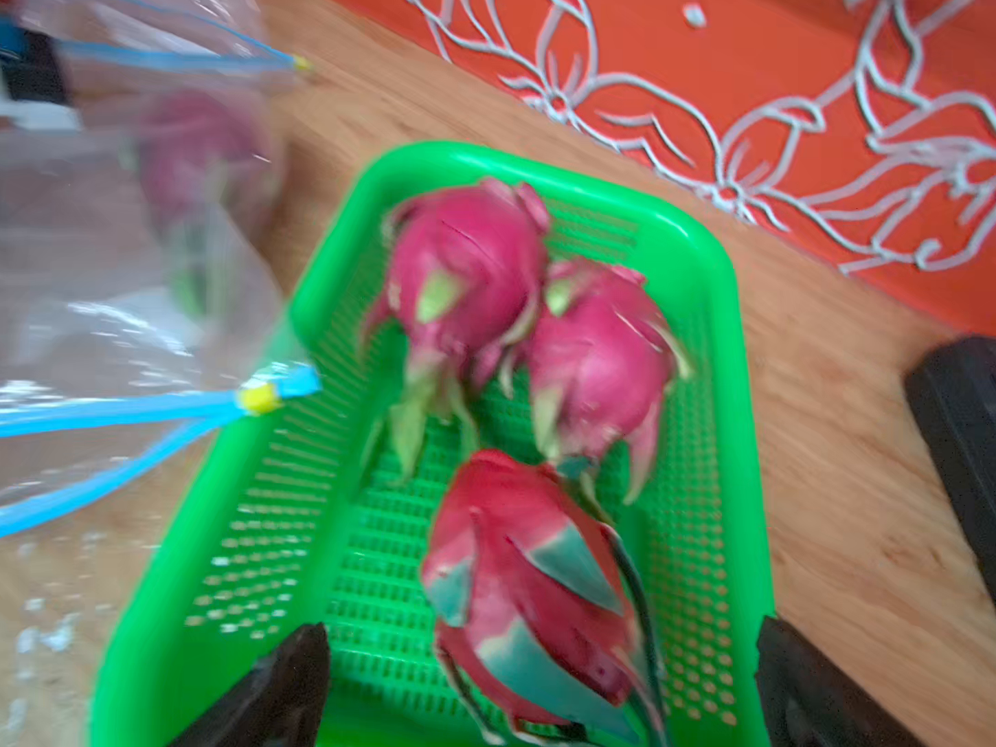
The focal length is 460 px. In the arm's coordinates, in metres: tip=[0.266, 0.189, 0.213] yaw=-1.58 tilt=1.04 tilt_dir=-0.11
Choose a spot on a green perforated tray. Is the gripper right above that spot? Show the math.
Green perforated tray: pixel (298, 537)
Going straight down, the gripper lands at: (501, 674)
Gap right in the picture: about -0.110 m
Gap up in the picture: about 0.062 m
Picture right, in the arm's axes = (cos(yaw), sin(yaw)) = (cos(-1.58), sin(-1.58)) = (-0.009, -1.000)
Picture up, in the arm's axes = (-sin(yaw), cos(yaw)) = (1.000, -0.009)
Move = gap right * picture right + gap up * picture up = -0.110 * (-0.009, -1.000) + 0.062 * (1.000, -0.009) = (0.063, 0.109) m
New position = tip + move = (0.266, 0.189) + (0.063, 0.109) = (0.329, 0.298) m
Distance to move = sqrt(0.063^2 + 0.109^2) = 0.126 m
Lined up (within 0.02 m)? 0.126 >= 0.02, so no
